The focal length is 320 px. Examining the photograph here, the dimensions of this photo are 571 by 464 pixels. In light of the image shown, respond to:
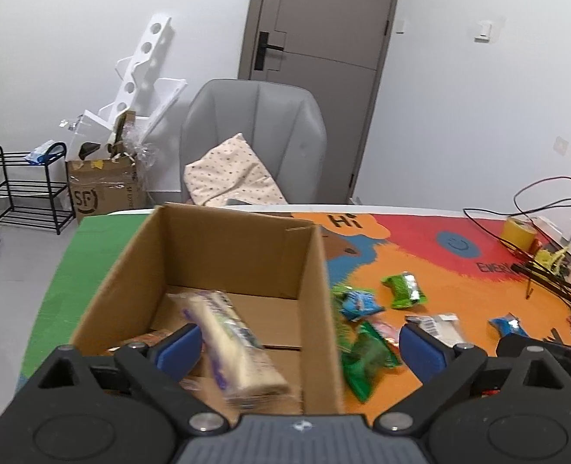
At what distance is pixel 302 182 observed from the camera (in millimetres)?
1048

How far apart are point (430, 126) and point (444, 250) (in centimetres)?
115.6

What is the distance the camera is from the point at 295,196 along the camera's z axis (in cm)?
106.9

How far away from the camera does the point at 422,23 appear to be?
1391mm

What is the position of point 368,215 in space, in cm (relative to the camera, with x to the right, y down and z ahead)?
(15.2, -3.1, 58.4)

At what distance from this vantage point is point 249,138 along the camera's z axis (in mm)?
1065

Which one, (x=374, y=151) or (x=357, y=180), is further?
(x=357, y=180)

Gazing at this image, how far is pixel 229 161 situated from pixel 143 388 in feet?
3.220

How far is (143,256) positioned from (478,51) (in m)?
1.475

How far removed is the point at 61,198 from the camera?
5.491ft

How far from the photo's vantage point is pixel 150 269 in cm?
28.1

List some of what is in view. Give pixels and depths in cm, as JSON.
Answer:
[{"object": "cardboard box", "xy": [235, 273], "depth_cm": 33.1}]

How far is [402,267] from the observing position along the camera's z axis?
1.481ft

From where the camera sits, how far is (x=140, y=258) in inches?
9.98

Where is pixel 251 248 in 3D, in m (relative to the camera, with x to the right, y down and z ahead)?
(-0.034, 0.016, 0.316)

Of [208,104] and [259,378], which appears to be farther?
[208,104]

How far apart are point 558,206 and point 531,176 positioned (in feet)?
0.623

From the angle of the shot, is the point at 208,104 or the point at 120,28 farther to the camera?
the point at 120,28
